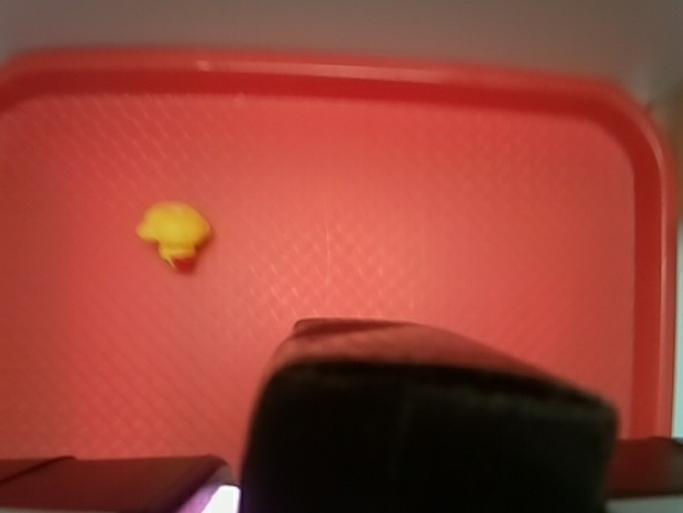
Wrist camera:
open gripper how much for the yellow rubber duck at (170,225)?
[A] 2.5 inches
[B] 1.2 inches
B
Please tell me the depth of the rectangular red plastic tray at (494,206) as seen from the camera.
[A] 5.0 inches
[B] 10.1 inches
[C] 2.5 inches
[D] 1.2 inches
B
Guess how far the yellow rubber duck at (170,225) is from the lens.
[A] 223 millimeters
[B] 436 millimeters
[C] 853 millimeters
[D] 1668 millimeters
A
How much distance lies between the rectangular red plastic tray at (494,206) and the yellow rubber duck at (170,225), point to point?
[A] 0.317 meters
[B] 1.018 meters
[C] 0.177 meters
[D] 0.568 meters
C
